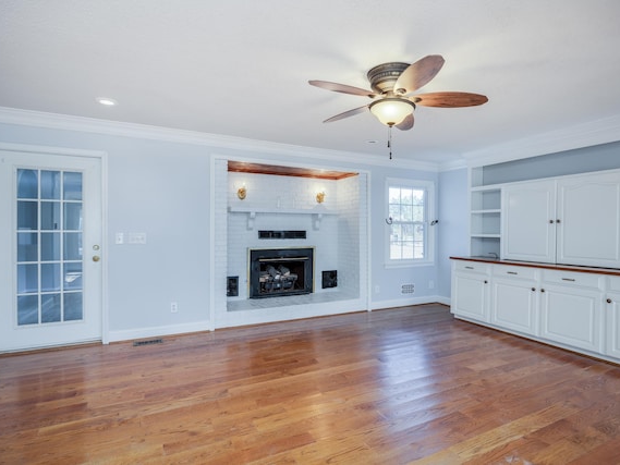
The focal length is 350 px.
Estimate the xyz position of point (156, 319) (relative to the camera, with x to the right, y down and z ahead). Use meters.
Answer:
(-1.76, 1.00, 4.00)

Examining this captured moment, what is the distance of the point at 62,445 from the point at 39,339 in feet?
6.79

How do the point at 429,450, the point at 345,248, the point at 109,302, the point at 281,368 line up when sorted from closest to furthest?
the point at 429,450
the point at 281,368
the point at 109,302
the point at 345,248

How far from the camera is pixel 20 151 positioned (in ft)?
11.4

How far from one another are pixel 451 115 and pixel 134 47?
2750mm

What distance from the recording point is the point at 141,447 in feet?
6.59

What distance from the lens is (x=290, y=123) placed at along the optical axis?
3.68 metres

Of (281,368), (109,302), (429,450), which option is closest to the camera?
(429,450)

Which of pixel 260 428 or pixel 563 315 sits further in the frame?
pixel 563 315

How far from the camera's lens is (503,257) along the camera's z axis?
4483 millimetres

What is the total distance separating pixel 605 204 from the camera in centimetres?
346

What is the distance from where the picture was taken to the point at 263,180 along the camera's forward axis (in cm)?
545

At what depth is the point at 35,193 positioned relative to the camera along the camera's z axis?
11.7 feet

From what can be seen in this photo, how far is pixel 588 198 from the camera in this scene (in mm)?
3593

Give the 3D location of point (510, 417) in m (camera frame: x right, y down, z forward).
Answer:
(1.34, 1.24, 2.27)

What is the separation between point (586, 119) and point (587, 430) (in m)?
2.90

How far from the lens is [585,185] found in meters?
3.62

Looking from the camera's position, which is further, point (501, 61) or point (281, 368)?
point (281, 368)

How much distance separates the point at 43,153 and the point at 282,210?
2.84 metres

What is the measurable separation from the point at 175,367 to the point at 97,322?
129 cm

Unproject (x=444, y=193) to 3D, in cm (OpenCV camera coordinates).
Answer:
(226, -66, 575)

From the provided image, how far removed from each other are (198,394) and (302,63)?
2.52 m
